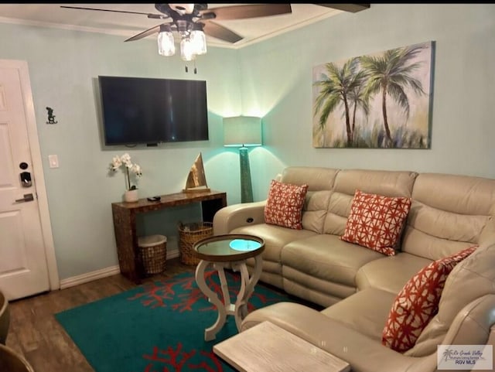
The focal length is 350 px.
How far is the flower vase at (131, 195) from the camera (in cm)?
346.9
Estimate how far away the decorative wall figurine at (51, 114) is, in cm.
313.3
